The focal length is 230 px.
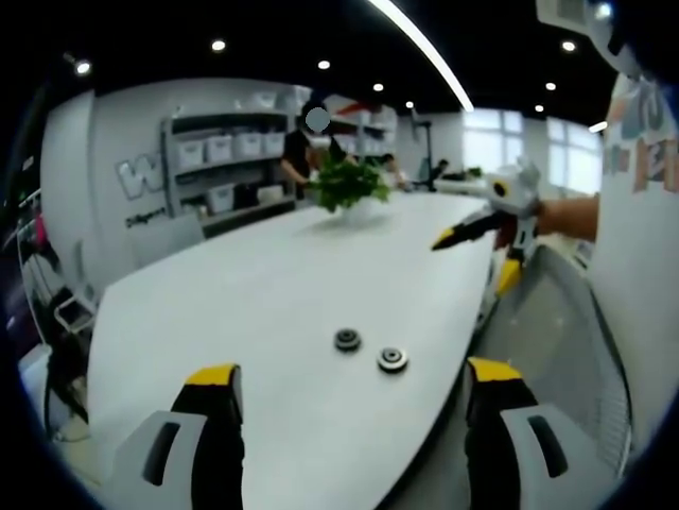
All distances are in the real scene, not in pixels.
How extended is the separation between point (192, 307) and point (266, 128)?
9.133 feet

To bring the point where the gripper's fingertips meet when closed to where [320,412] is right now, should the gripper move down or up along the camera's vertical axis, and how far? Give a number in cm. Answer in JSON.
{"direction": "down", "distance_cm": 13.3}

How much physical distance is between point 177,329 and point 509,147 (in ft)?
17.944

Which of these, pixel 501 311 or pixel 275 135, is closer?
pixel 501 311

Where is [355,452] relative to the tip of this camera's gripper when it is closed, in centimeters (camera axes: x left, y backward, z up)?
(-0.5, -6.9, -15.4)

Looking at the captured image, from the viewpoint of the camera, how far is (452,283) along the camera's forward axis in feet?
1.619

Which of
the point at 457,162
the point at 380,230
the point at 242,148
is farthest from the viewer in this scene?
the point at 457,162

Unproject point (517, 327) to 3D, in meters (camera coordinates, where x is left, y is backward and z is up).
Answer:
(-0.246, -0.250, -0.097)

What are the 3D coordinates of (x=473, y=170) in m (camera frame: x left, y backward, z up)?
(-2.282, -3.410, 1.638)

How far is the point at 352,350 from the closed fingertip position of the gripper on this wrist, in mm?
237

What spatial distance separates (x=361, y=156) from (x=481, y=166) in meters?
2.695

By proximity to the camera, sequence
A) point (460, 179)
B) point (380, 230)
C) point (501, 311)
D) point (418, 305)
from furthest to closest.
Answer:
point (460, 179)
point (380, 230)
point (418, 305)
point (501, 311)

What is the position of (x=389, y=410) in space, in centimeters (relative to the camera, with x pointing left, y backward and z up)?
(-5.2, -23.4, -18.7)

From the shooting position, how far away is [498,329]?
0.298 metres

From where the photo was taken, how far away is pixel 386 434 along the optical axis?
0.203m

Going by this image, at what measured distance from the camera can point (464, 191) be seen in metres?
3.008

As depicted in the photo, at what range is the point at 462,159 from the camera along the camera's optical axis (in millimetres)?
4177

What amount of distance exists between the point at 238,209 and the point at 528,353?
2438 mm

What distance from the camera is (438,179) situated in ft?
11.580

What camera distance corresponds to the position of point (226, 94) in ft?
6.630

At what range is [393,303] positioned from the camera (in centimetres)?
44.7

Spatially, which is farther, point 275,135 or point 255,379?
point 275,135

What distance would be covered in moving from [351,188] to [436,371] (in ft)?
2.564

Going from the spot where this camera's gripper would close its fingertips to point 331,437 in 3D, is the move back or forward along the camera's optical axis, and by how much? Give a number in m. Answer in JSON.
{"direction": "forward", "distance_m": 0.089}

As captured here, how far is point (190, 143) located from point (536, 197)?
2.345m

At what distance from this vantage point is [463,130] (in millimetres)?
3929

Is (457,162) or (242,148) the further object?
(457,162)
